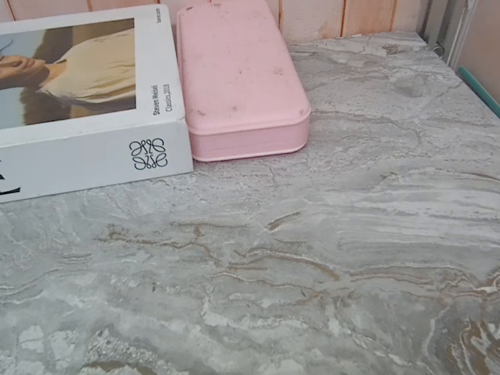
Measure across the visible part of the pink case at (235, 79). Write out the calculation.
Real size ≈ 8.6 cm
Edge pixels: (182, 86), (296, 72)
Apparent size = √((296 - 182)² + (86 - 72)²) = 115 px
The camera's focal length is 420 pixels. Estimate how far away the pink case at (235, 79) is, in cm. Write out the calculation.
Depth = focal length × real size / apparent size = 420 × 8.6 / 115 = 31.4 cm
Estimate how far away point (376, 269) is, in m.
0.232
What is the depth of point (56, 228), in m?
0.262
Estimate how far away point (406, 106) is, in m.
0.334
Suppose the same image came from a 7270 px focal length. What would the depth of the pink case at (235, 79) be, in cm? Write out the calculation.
Depth = focal length × real size / apparent size = 7270 × 8.6 / 115 = 543.7 cm
